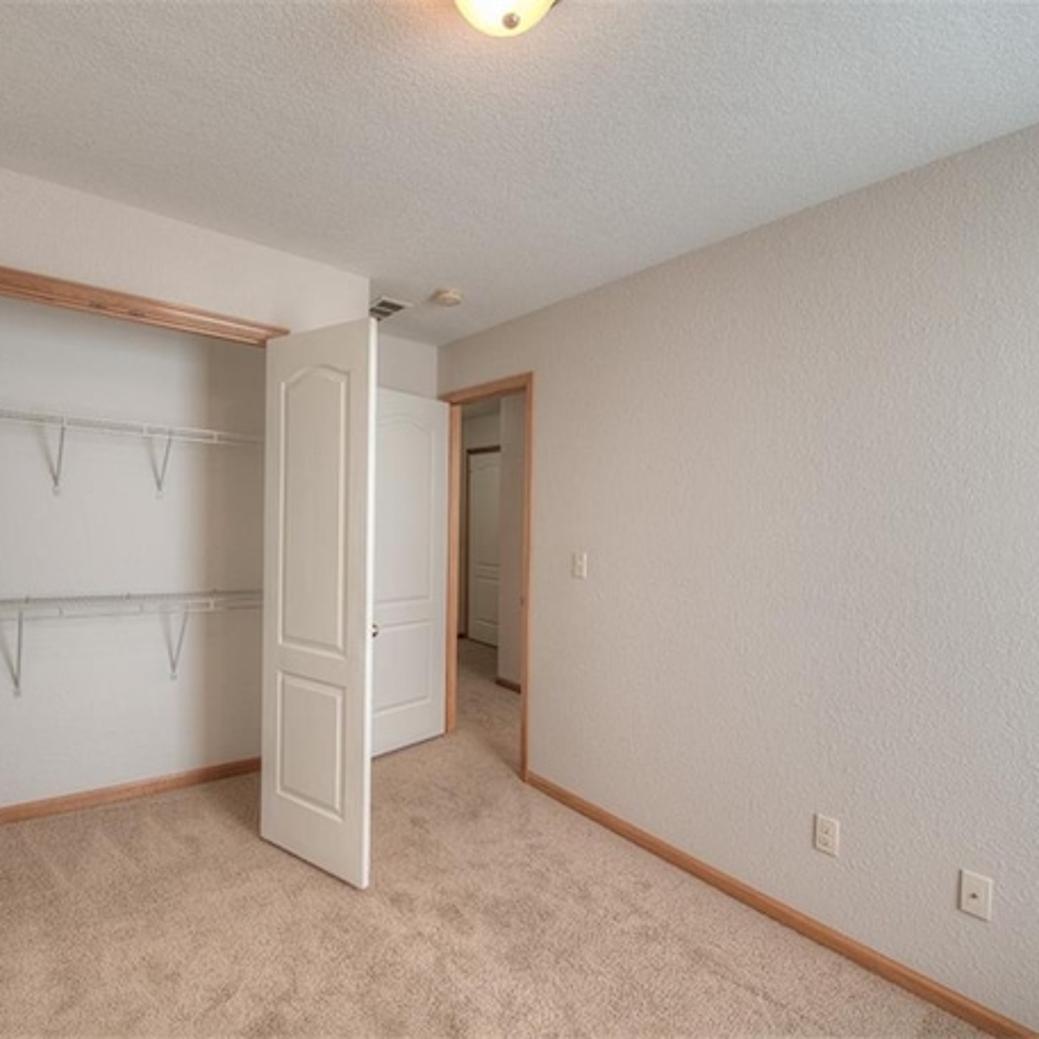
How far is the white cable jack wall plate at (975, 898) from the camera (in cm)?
164.4
